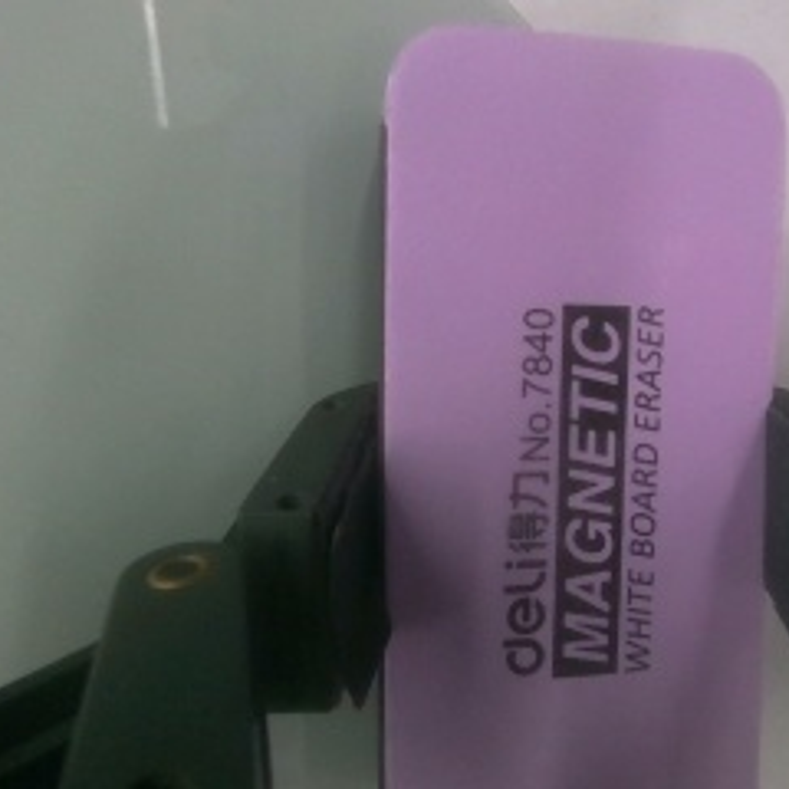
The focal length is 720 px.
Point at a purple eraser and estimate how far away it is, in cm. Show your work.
Pixel: (586, 175)
Opposite edges: (387, 408), (765, 414)
Size in pixels = sqrt((765 - 387)^2 + (414 - 408)^2) = 378 px
Real size ≈ 4.4 cm
Depth = focal length * real size / size in pixels = 720 * 4.4 / 378 = 8.4 cm
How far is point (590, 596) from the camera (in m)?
0.081
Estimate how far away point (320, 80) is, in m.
0.093
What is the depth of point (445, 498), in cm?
7.8
